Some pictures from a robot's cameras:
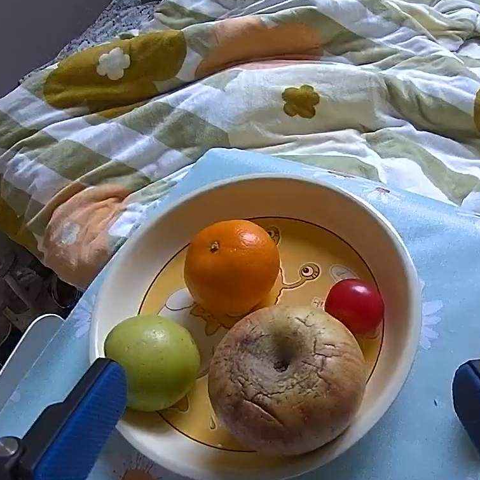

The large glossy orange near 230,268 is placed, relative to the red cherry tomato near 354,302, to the left in this shot.
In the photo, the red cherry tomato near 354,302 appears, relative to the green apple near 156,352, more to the right.
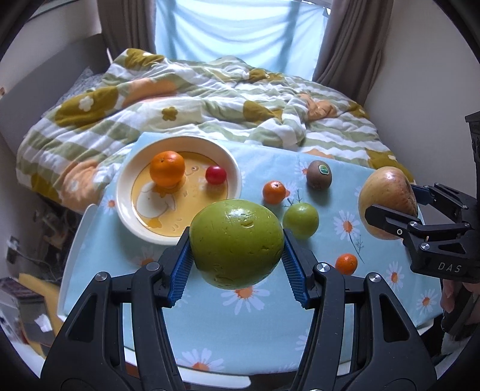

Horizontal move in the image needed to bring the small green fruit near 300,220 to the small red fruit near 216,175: left.
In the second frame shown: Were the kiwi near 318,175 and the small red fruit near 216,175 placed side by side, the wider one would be the kiwi.
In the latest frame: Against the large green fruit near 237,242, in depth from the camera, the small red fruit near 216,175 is farther.
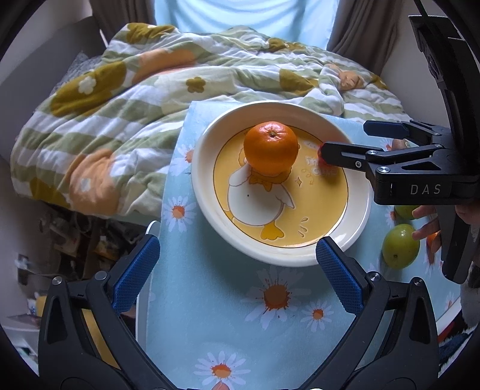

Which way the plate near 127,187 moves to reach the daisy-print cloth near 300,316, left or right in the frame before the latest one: right.
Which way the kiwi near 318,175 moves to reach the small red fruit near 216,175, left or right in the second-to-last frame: left.
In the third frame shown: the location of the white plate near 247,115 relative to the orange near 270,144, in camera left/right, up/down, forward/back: 1.9 centimetres left, 4.9 centimetres up and 5.4 centimetres forward
